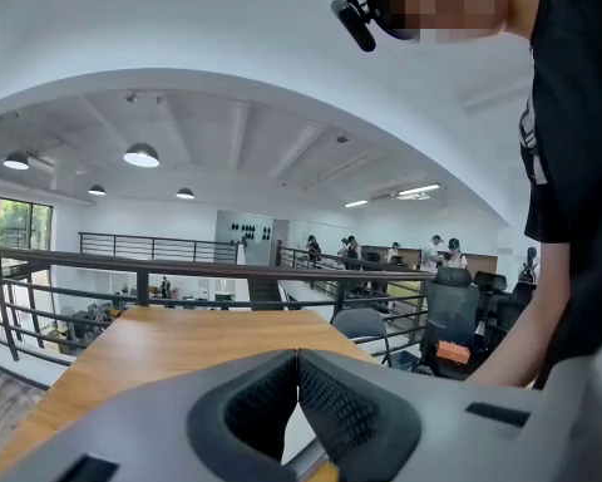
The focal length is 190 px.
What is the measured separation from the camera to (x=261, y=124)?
335.8 cm

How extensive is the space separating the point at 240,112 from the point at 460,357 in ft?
14.990

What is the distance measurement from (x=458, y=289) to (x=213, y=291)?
14.472ft

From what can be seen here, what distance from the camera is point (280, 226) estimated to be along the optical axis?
558.6 cm

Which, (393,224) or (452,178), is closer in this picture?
(452,178)

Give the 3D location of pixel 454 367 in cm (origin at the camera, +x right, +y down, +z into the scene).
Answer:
(126.1, 99.6, 109.5)

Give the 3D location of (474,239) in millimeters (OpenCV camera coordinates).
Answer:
(4136, -125, 3618)

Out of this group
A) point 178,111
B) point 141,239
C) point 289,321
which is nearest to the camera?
point 289,321

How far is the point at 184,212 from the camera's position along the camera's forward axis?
4949 mm

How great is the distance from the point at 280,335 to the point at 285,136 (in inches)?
150.92

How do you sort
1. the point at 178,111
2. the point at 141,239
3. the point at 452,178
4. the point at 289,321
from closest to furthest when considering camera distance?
the point at 289,321 → the point at 452,178 → the point at 178,111 → the point at 141,239

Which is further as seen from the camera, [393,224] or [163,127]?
[393,224]

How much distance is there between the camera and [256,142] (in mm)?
3891

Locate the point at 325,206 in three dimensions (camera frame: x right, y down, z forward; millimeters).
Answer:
(744, -1058, 5729)

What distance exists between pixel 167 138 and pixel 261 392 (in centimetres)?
525.4

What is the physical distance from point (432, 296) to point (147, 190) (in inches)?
257.87

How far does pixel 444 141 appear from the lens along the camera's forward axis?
6.500ft

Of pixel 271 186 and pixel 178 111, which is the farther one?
pixel 271 186

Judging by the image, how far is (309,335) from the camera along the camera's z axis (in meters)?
0.830

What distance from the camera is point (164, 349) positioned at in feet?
1.688

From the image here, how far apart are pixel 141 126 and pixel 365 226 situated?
6273 mm

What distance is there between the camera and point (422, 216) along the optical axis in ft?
15.719

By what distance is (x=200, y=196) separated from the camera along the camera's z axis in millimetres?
4928
